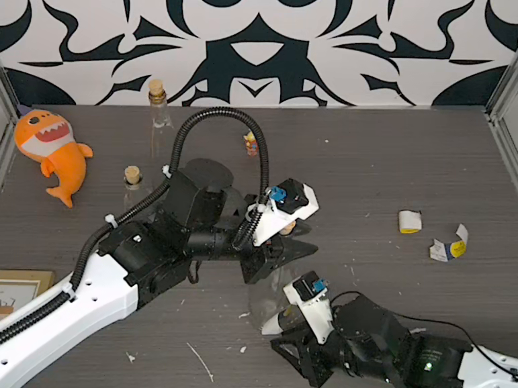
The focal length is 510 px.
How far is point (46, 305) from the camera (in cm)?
46.7
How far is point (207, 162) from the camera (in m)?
0.589
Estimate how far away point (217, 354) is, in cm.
86.8
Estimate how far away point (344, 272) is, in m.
0.975
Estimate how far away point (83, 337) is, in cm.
49.0
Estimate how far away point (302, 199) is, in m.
0.582
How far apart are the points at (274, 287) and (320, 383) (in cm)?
14.5
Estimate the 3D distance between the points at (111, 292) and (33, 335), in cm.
7.9
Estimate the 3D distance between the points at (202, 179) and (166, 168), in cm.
4.2
